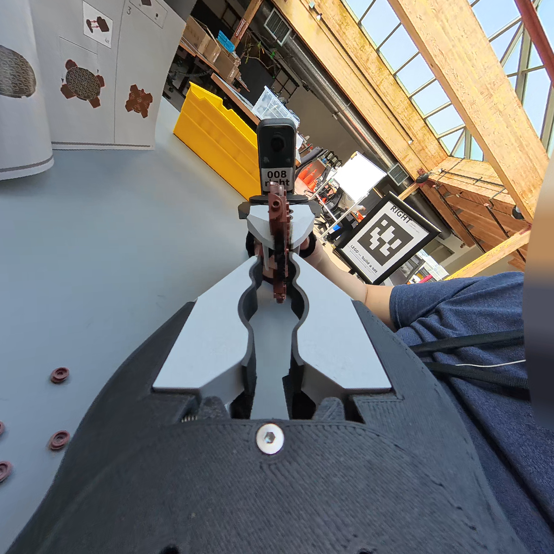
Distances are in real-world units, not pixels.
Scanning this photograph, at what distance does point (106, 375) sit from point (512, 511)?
1.023 feet

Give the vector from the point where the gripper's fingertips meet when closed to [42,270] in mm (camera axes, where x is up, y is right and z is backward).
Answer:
(-10, -162, -9)

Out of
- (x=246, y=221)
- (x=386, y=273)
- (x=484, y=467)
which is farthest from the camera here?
(x=386, y=273)

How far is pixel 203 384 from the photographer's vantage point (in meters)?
0.065

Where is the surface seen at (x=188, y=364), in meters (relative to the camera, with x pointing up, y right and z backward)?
(-0.027, -0.027, -0.070)

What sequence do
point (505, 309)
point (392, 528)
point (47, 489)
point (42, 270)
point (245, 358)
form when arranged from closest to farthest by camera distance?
1. point (392, 528)
2. point (245, 358)
3. point (47, 489)
4. point (42, 270)
5. point (505, 309)

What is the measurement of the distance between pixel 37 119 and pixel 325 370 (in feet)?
0.930

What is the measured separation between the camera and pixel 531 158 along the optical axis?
3.750 metres

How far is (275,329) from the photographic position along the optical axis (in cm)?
30.7

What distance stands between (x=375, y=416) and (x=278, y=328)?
10.25 inches

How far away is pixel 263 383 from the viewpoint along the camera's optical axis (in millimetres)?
233

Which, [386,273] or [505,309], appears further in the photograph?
[386,273]

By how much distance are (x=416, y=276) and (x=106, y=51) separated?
12.439 ft

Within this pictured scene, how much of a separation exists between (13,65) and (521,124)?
5630 millimetres

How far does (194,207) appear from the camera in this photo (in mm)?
368

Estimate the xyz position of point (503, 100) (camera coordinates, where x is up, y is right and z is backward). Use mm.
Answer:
(2605, 3338, -3432)

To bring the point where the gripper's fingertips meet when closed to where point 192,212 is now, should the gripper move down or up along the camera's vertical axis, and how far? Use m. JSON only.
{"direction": "up", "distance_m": 0.084}

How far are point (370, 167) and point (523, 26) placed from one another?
12.548ft

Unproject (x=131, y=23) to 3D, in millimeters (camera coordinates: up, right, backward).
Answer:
(283, -162, -259)

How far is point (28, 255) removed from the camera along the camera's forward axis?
6.34 inches

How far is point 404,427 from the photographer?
5.5 cm

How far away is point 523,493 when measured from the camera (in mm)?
180

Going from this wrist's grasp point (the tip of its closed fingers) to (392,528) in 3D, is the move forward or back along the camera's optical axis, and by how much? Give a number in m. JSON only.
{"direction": "back", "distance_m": 0.114}

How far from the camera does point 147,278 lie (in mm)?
218

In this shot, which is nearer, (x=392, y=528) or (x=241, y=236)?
(x=392, y=528)

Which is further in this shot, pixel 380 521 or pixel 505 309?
pixel 505 309

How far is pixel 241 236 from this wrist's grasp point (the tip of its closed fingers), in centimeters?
27.8
